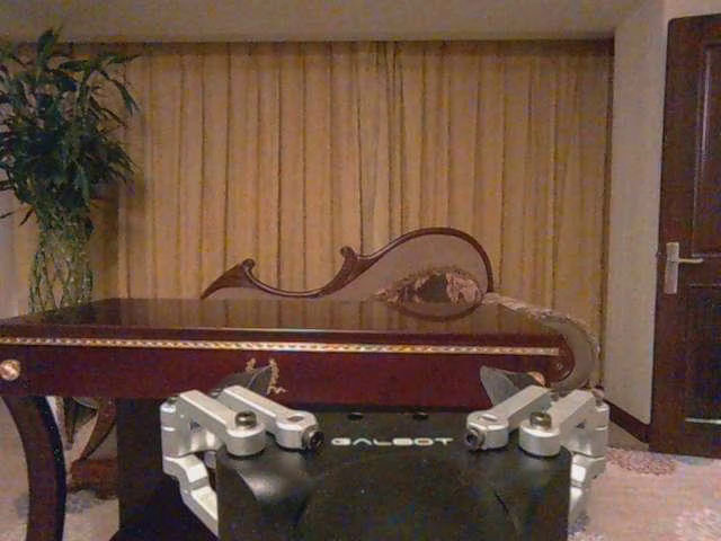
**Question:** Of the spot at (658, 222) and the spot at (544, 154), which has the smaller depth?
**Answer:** the spot at (658, 222)

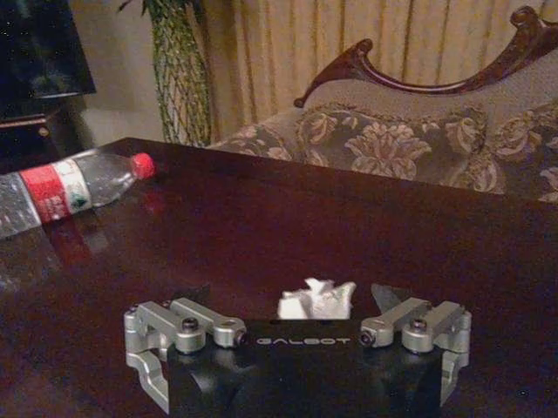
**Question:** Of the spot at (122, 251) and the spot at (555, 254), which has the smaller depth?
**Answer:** the spot at (555, 254)

